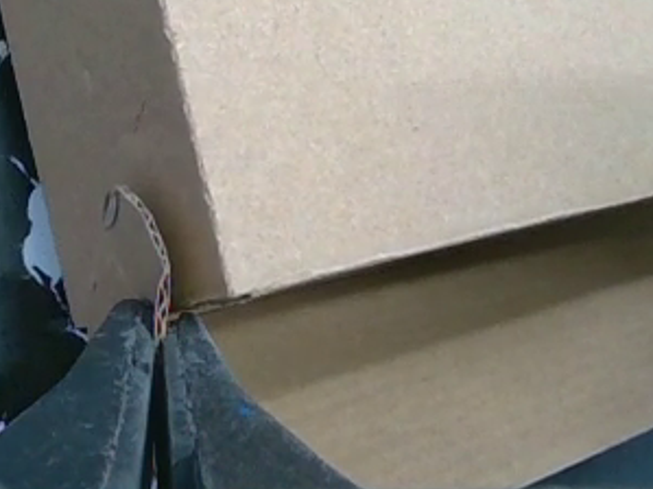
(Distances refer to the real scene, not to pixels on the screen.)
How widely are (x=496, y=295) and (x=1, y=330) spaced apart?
107mm

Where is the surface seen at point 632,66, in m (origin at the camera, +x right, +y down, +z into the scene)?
(0.055, -0.033, 0.184)

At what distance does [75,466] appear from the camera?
0.268ft

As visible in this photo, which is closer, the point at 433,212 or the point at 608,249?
the point at 433,212

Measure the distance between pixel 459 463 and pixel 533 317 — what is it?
5.2 cm

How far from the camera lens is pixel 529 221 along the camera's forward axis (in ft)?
0.530

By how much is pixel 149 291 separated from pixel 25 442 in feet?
0.181

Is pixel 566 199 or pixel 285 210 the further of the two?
pixel 566 199

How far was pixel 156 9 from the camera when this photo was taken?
0.425 feet

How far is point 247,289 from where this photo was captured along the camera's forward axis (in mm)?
129

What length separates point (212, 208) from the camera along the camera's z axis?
0.423ft

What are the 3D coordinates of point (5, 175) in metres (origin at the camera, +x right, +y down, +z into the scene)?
(-0.063, -0.013, 0.178)

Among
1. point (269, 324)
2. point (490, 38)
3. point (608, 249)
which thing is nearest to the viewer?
point (490, 38)

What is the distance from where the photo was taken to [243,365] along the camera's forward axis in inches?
6.97

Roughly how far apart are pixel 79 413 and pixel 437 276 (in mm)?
131

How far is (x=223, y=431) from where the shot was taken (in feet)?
0.307

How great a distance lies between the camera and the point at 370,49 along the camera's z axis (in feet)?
0.484

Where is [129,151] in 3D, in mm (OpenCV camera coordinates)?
(-30, -14, 143)

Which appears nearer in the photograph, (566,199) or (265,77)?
(265,77)

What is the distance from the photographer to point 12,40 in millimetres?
172

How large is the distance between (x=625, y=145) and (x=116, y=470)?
0.414 feet

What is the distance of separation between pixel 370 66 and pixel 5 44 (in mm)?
80

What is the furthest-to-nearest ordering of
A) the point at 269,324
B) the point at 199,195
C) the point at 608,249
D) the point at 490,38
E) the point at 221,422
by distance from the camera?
1. the point at 608,249
2. the point at 269,324
3. the point at 490,38
4. the point at 199,195
5. the point at 221,422
